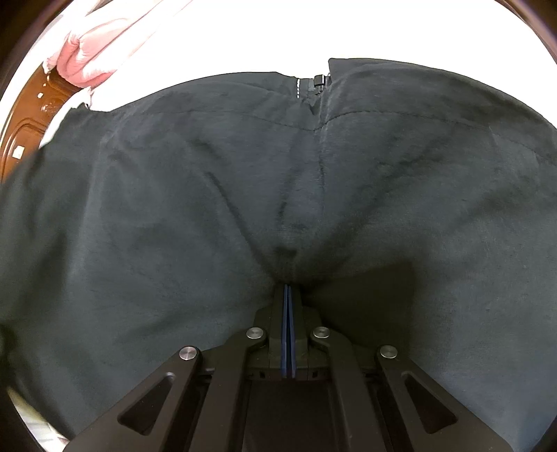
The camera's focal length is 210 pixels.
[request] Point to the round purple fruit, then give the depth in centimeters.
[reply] not in the image
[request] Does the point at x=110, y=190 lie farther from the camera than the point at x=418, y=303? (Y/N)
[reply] Y
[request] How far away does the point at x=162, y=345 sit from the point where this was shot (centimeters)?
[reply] around 10.6 cm
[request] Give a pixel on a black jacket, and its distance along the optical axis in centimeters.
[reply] x=209, y=216, 12.6 cm
